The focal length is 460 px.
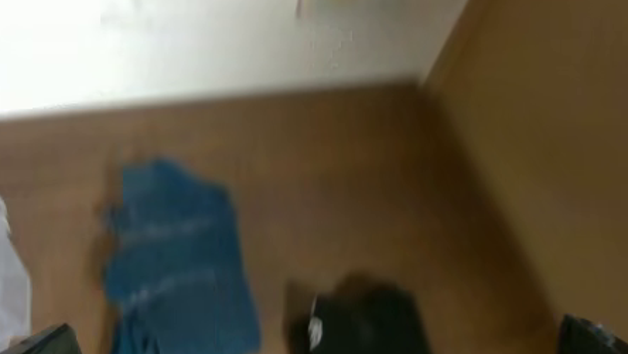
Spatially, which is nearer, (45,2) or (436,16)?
(45,2)

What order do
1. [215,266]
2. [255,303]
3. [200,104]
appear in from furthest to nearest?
[200,104] > [255,303] > [215,266]

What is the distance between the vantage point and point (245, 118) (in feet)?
2.084

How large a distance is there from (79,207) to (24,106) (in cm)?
15.9

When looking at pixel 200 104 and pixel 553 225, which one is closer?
pixel 553 225

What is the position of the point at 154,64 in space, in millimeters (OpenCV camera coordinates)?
(-198, -140, 566)

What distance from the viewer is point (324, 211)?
0.576 metres

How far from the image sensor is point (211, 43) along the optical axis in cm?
56.5

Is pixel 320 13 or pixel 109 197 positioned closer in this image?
pixel 109 197

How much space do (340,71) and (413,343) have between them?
395 mm

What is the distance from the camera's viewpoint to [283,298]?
0.505 metres

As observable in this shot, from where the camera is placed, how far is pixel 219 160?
589mm

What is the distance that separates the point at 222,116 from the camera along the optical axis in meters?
0.628

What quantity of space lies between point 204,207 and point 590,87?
1.341ft

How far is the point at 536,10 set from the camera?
20.21 inches

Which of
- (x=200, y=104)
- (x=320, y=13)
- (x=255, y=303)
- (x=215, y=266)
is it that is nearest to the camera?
(x=215, y=266)

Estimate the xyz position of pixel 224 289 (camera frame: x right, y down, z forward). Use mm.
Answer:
(-87, 109, 440)

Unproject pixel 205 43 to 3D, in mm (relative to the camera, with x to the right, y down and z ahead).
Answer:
(-133, -165, 562)

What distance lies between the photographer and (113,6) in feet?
1.587

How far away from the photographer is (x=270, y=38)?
1.926ft

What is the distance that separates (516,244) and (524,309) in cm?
8.4

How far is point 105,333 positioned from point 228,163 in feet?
0.798

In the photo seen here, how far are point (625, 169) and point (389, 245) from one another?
0.839ft
